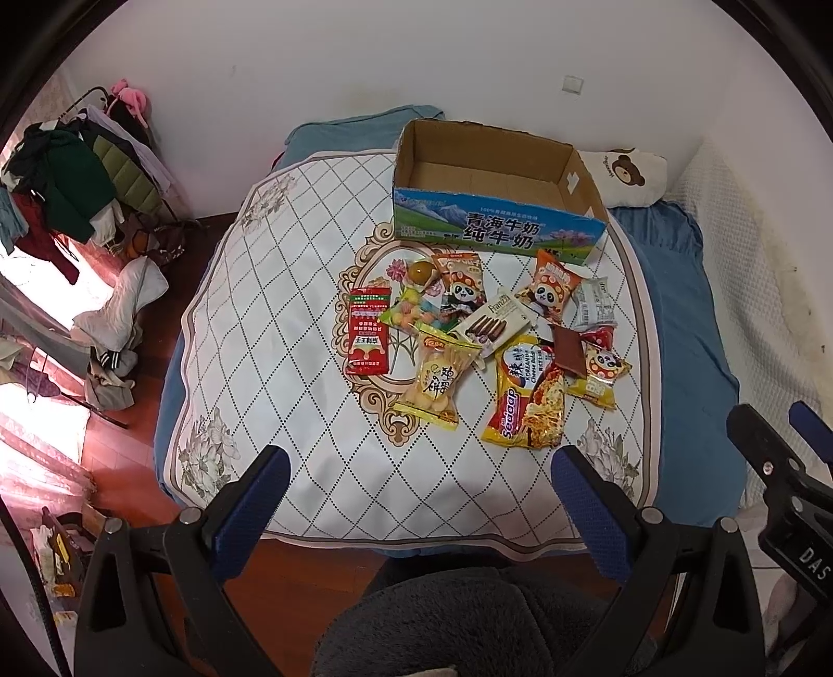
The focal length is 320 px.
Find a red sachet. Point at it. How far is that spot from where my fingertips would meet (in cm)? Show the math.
Where the fingertips would meet: at (419, 436), depth ≈ 13.1 cm
Red sachet: at (368, 333), depth ≈ 45.1 cm
Ahead = object depth - fingertip depth = 45.1 - 13.1 = 32.0 cm
Right of the fingertips ≈ -7.3 cm
Down from the fingertips ≈ -6.2 cm
Distance = √(ahead² + right² + down²) = √(32.0² + (-7.3)² + (-6.2)²) = 33.4 cm
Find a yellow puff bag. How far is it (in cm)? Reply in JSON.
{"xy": [437, 379], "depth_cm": 40.6}
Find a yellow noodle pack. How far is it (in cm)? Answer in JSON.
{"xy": [526, 401], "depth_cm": 40.0}
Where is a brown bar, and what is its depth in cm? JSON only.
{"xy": [570, 351], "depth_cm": 42.9}
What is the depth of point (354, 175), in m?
0.565
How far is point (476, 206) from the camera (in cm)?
40.4
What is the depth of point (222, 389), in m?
0.410
